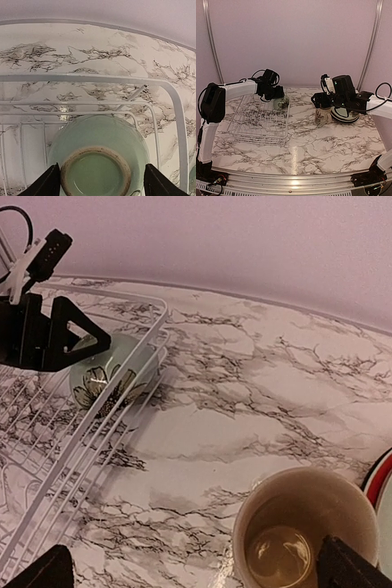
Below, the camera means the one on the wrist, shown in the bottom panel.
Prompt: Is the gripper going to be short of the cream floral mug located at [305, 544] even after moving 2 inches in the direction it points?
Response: Yes.

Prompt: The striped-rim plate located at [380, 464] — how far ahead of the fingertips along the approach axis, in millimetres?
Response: Still 155 millimetres.

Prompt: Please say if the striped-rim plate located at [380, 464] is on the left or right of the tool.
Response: Pretty sure it's right.

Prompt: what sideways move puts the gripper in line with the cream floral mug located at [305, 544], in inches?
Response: Estimate: 4 inches to the right.

